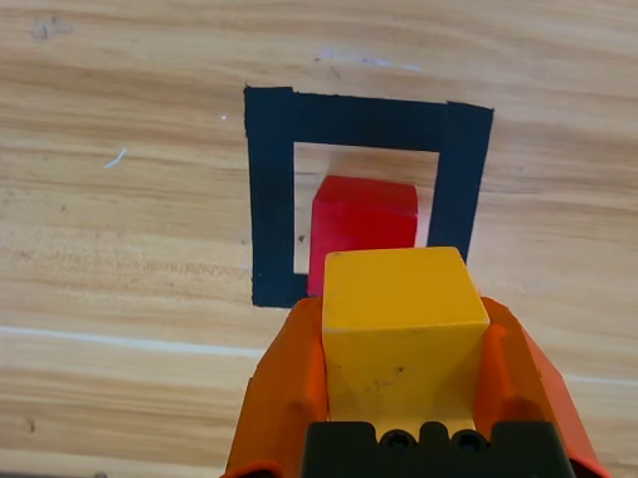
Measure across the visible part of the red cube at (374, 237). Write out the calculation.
Physical span ~ 3.9 cm
Endpoints: (310, 234), (415, 239)
Span in pixels = sqrt((415 - 310)**2 + (239 - 234)**2) = 105 px
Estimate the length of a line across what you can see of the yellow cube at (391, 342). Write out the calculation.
Physical span ~ 4.0 cm
Endpoints: (324, 342), (481, 342)
Span in pixels = 481 - 324 = 157 px
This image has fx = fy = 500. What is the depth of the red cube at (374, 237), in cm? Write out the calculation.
Distance = focal length * physical span / span in pixels = 500 * 3.9 / 105 = 18.6 cm
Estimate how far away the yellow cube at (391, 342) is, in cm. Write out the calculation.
Distance = focal length * physical span / span in pixels = 500 * 4.0 / 157 = 12.7 cm
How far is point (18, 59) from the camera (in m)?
0.199
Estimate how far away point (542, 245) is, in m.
0.228
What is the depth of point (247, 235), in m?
0.231
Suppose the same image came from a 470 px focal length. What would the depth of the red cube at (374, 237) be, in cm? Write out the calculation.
Distance = focal length * physical span / span in pixels = 470 * 3.9 / 105 = 17.5 cm
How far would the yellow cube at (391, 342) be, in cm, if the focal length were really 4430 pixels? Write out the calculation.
Distance = focal length * physical span / span in pixels = 4430 * 4.0 / 157 = 112.9 cm
